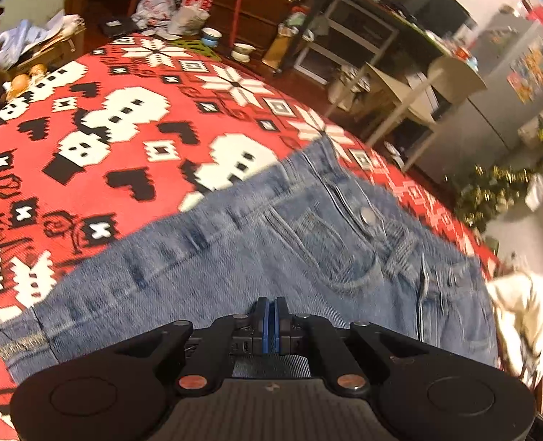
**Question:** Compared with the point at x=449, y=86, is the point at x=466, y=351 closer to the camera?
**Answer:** Yes.

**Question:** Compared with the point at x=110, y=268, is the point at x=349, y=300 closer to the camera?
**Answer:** No.

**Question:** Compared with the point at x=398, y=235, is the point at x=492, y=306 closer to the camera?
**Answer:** No.

